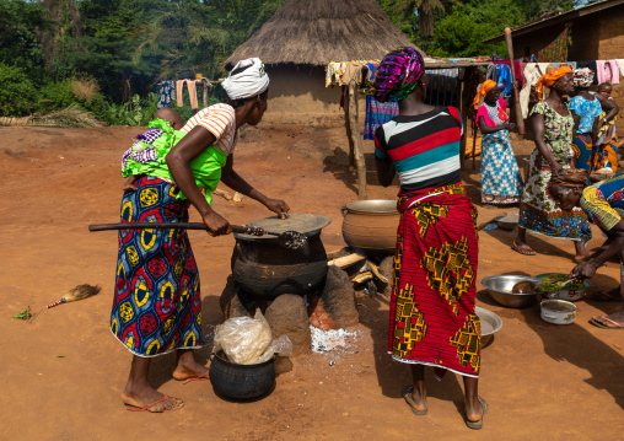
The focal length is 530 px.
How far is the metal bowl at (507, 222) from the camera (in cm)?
707.0
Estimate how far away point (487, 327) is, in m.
3.920
